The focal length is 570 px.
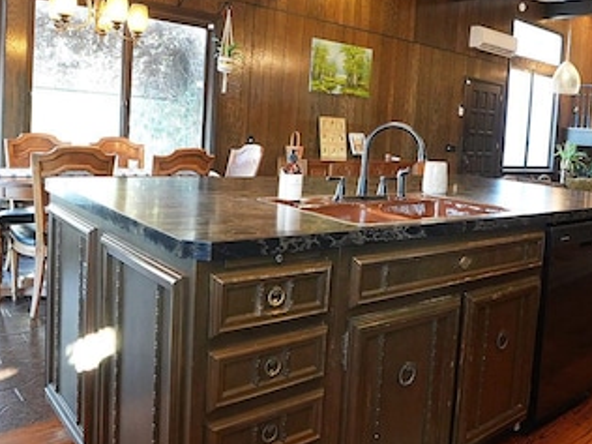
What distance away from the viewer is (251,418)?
1555 millimetres

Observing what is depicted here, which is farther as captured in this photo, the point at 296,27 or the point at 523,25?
the point at 523,25

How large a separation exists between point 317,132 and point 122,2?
2865 mm

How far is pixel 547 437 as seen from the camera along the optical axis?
2.41 m

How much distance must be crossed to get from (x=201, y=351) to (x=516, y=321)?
128cm

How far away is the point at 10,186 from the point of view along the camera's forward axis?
3729 millimetres

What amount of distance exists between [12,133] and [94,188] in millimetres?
3518

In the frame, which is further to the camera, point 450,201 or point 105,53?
point 105,53

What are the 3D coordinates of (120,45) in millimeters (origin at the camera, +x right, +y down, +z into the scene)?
(-1613, -1690, 5646)

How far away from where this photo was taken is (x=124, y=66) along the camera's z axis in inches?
224

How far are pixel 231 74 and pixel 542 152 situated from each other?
240 inches

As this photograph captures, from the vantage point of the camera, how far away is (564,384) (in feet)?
8.03

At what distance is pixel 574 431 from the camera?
2.44 m

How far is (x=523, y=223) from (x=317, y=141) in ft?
15.7

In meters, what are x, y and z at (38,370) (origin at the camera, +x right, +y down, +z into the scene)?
(-1.20, 0.69, 3.13)

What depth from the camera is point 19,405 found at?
9.19 feet

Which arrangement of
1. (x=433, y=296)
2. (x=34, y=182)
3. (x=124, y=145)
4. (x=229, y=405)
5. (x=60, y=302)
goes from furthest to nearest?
(x=124, y=145), (x=34, y=182), (x=60, y=302), (x=433, y=296), (x=229, y=405)

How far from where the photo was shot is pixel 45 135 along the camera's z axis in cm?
489

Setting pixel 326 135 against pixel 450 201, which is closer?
pixel 450 201

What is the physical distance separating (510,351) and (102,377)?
4.72 feet

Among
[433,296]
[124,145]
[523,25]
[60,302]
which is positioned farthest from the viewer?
[523,25]

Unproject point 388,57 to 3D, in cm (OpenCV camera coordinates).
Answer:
(120, -213, 705)

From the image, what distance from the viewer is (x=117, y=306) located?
1842 millimetres
